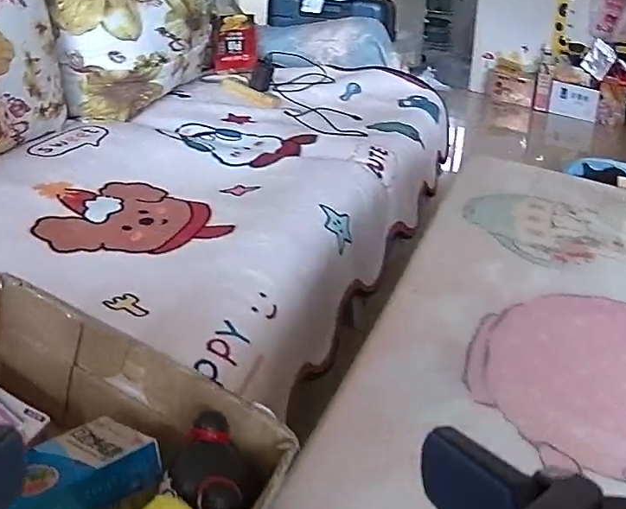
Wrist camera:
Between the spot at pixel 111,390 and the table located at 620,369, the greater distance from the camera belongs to the table located at 620,369.
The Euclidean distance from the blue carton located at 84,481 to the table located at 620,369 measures 39.6 cm.
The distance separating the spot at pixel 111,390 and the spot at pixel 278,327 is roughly 32.4 cm.
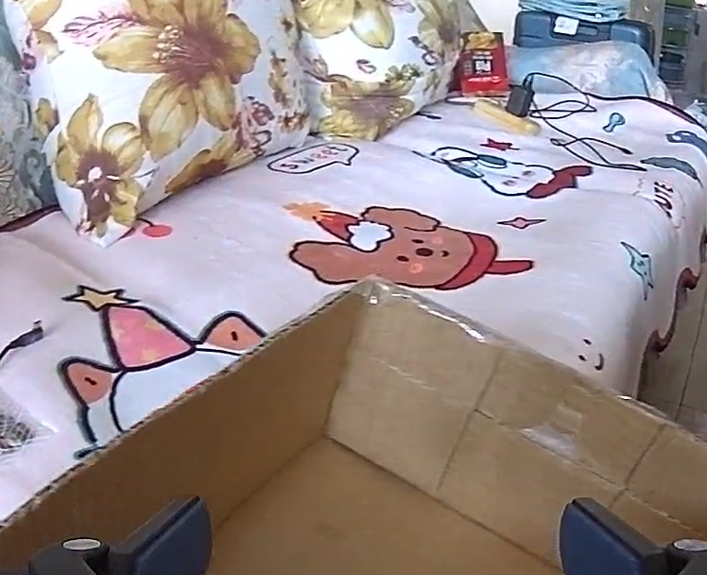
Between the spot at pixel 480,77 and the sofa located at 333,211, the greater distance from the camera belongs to the spot at pixel 480,77.
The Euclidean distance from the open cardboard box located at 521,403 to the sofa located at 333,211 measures 61.5 cm.
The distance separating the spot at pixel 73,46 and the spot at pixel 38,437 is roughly 45.1 cm.
